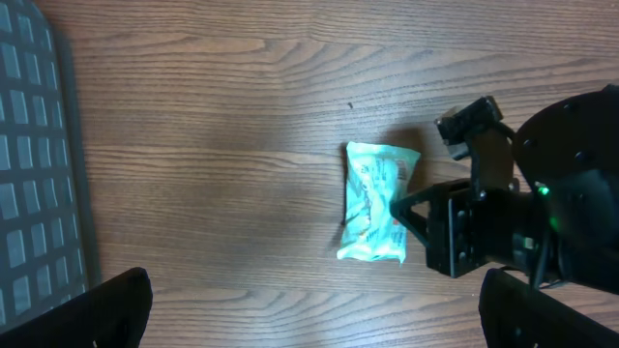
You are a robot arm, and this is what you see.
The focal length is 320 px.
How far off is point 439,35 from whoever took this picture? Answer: 34.6 centimetres.
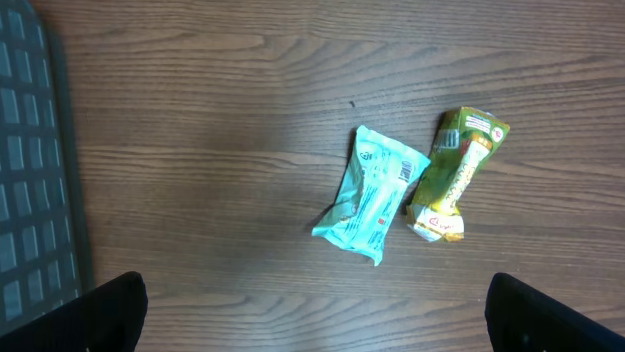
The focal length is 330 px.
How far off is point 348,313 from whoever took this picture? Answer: 36.7 centimetres.
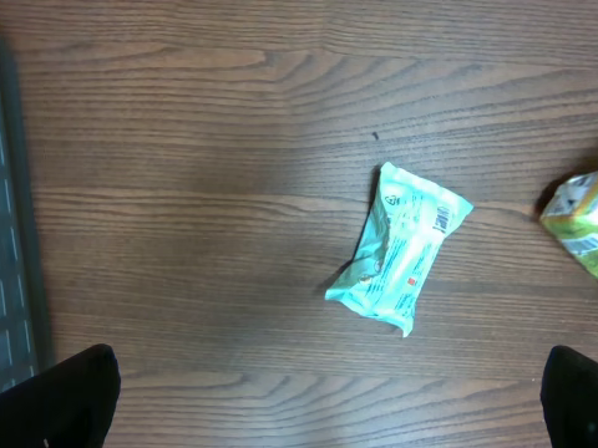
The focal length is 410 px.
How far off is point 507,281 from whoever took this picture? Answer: 35.0 centimetres.
